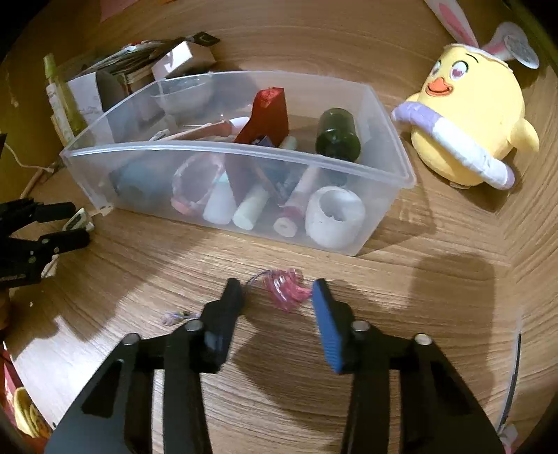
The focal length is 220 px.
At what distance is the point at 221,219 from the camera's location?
0.14 meters

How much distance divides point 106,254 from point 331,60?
13.99 inches

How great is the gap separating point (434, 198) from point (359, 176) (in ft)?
0.53

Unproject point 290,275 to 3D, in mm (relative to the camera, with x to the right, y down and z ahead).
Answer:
(10, 27, 134)

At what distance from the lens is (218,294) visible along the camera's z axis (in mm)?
127

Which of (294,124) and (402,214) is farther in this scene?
(294,124)

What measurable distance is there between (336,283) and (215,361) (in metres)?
0.09

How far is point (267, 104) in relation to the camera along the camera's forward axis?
16.2cm

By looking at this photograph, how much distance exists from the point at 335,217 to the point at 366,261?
5.0 cm

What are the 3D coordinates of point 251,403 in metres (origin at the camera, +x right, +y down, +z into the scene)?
(-0.013, 0.092, 0.089)

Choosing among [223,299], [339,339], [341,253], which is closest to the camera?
[339,339]

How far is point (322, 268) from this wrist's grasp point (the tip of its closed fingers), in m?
0.03

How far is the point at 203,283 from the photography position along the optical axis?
5.17 inches

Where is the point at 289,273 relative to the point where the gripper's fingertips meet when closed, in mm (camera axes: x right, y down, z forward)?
(8, -10, 6)

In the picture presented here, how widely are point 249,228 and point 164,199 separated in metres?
0.07

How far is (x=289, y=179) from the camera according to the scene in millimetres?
98

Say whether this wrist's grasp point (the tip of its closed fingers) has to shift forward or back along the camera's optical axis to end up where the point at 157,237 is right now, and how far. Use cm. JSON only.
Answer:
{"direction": "forward", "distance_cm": 2.3}

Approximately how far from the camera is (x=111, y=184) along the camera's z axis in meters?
0.14

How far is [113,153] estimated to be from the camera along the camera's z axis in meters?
0.10

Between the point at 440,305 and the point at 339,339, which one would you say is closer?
the point at 339,339

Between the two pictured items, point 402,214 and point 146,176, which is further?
point 402,214

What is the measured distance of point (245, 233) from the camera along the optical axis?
153 millimetres

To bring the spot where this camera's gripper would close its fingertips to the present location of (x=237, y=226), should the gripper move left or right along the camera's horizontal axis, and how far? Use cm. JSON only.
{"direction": "left", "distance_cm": 2.7}

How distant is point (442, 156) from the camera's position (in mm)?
156

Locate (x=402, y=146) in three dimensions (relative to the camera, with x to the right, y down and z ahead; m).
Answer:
(0.070, -0.047, 0.097)

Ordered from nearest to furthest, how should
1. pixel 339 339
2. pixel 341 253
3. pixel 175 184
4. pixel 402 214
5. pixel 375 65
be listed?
pixel 339 339 → pixel 175 184 → pixel 341 253 → pixel 402 214 → pixel 375 65

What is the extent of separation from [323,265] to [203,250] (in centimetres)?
8.3
